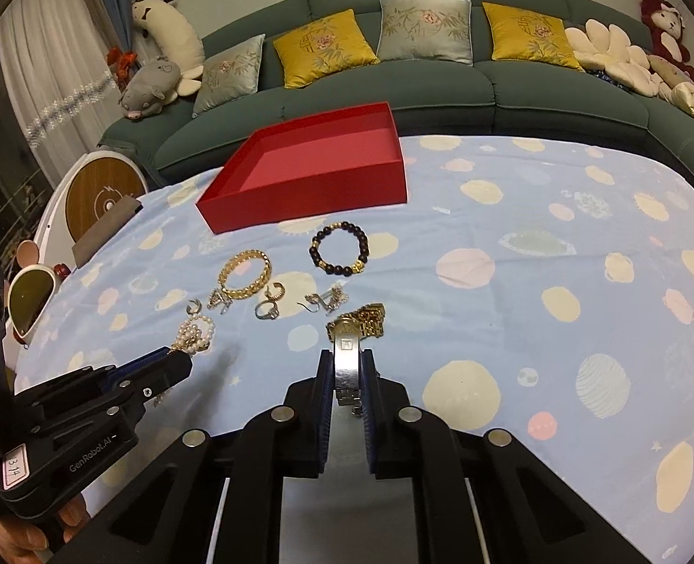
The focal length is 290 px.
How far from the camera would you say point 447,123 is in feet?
2.59

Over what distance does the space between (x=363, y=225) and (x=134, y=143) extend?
4.560 ft

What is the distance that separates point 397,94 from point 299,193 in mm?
714

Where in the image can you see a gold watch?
(363, 323)

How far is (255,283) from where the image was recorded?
0.26 meters

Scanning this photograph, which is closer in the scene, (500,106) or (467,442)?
(467,442)

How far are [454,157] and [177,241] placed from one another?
395 millimetres

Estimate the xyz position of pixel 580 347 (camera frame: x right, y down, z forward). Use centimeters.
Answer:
(16.1, 4.5, 14.9)

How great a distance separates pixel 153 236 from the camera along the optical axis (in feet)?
1.20

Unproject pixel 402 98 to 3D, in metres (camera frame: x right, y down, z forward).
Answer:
(0.171, -0.565, 0.764)

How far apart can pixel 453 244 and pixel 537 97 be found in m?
0.84

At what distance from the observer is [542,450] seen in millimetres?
119

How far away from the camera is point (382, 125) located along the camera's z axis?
44.1 cm

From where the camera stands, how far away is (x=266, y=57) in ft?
3.62

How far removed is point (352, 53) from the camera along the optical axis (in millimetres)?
957

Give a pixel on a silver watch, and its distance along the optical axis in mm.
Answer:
(347,372), 111 mm

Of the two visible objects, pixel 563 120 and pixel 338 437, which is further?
pixel 563 120

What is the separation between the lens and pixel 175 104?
3.716 feet

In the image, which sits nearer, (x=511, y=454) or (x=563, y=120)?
(x=511, y=454)
